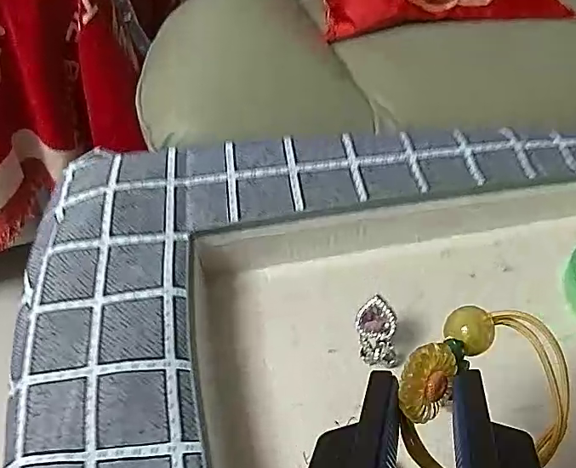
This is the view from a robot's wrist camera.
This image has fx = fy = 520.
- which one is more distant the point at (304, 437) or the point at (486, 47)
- the point at (486, 47)
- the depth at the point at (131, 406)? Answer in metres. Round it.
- 0.22 meters
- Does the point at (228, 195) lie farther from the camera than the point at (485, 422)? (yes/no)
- yes
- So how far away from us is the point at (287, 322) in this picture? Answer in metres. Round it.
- 0.25 meters
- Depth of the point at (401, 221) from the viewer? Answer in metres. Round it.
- 0.27 meters
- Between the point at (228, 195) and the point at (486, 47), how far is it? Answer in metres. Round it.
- 0.50 meters
